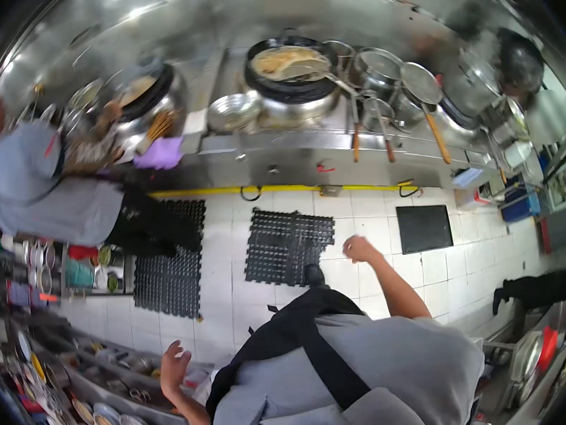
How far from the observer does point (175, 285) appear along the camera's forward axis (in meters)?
1.310

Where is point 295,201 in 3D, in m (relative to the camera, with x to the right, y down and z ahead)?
(0.088, -0.077, 1.548)

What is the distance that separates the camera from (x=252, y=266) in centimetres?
139.2

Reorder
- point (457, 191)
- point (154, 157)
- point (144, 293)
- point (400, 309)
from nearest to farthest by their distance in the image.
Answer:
point (400, 309) < point (154, 157) < point (144, 293) < point (457, 191)

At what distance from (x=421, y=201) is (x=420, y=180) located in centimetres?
17.9

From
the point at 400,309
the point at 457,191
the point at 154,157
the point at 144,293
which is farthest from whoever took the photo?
the point at 457,191

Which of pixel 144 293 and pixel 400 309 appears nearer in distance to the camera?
pixel 400 309

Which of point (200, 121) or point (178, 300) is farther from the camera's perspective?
point (178, 300)

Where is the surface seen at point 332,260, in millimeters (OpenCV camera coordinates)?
(336, 325, 1419)

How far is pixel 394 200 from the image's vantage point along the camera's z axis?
154.5 cm

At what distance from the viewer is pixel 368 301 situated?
1297mm

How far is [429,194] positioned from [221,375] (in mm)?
1996

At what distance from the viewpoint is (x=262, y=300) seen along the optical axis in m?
1.325

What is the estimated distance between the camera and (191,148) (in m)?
0.808

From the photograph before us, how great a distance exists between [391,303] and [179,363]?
0.561 meters

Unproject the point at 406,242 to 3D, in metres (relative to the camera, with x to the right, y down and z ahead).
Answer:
(0.945, 0.231, 1.457)

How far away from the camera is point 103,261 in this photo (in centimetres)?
106.5

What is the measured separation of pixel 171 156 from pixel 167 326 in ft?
3.785

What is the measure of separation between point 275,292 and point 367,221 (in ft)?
2.730

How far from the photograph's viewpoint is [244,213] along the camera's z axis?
1503 millimetres

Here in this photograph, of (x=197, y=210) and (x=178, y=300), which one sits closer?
(x=178, y=300)

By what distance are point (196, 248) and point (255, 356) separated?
1227 millimetres

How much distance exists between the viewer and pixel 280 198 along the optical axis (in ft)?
5.048
